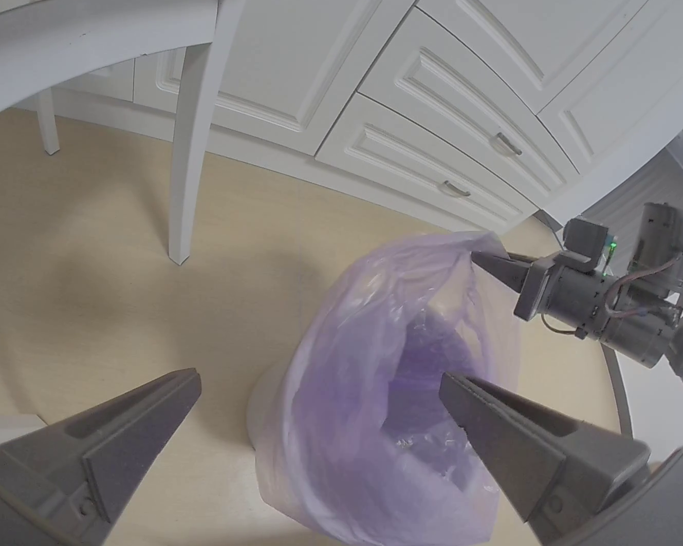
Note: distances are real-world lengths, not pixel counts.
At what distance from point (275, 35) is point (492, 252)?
441 millimetres

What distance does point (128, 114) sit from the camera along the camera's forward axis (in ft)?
1.263

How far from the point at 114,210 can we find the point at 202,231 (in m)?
0.166

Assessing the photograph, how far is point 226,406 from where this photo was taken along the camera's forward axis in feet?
1.124

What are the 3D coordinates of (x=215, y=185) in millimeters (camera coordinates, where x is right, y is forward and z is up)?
(-259, 493, 178)

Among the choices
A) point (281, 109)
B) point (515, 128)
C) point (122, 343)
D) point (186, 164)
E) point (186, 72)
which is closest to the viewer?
point (186, 72)

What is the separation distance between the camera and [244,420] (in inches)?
13.63

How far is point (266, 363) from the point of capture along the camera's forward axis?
40.2cm

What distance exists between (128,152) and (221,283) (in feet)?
1.141

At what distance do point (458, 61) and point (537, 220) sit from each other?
2.053m

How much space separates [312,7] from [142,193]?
0.434 meters

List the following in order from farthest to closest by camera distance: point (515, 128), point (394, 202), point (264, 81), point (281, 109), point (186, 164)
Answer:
point (394, 202)
point (515, 128)
point (281, 109)
point (264, 81)
point (186, 164)

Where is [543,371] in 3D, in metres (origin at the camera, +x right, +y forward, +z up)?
(0.777, 0.870, -0.394)

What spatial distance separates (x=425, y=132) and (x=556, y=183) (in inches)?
21.36

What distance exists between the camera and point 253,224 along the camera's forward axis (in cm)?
50.3

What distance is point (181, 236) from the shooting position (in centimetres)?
32.6

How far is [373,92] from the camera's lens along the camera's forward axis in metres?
0.430

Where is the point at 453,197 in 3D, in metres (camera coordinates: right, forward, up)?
(0.327, 0.728, 0.214)

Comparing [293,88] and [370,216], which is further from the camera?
[370,216]

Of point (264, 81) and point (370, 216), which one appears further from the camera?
point (370, 216)

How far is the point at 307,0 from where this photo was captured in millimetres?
272

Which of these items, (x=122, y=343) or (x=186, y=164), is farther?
(x=122, y=343)

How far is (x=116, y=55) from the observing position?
77 millimetres
